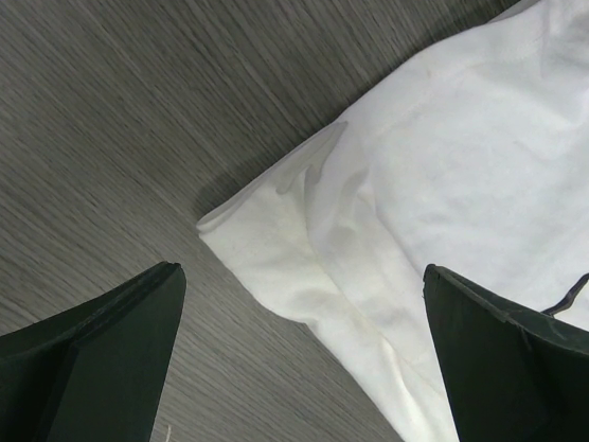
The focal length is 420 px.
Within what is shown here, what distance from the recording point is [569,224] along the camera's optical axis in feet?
0.82

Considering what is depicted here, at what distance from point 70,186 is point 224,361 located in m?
0.12

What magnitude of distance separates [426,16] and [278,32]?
0.07 metres

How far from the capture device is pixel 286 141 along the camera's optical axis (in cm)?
19.4

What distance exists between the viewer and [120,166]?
180 mm

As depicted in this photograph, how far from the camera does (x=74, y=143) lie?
17.3 centimetres

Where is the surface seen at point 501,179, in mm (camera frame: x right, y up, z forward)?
(116, 23, 227)

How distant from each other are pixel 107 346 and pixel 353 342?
0.506 ft

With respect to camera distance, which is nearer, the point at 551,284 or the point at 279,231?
the point at 279,231

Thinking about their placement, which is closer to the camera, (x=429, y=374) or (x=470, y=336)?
(x=470, y=336)

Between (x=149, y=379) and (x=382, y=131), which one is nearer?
(x=149, y=379)

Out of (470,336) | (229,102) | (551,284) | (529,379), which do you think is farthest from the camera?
(551,284)

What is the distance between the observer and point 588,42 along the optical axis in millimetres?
200

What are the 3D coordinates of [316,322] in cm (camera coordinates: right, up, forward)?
(1.1, -5.2, 21.1)

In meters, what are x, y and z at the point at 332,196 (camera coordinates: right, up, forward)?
(0.018, 0.012, 0.198)

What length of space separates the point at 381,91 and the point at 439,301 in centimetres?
10.6

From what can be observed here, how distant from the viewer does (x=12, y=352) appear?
0.07m

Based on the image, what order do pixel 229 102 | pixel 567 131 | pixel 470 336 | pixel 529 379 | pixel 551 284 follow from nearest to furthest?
pixel 529 379 → pixel 470 336 → pixel 229 102 → pixel 567 131 → pixel 551 284

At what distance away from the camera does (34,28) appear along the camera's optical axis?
15.7cm

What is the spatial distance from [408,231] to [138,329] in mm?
155

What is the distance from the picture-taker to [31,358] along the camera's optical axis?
0.229 feet

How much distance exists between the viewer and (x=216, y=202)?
0.641 feet

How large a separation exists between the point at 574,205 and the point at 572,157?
0.03 meters
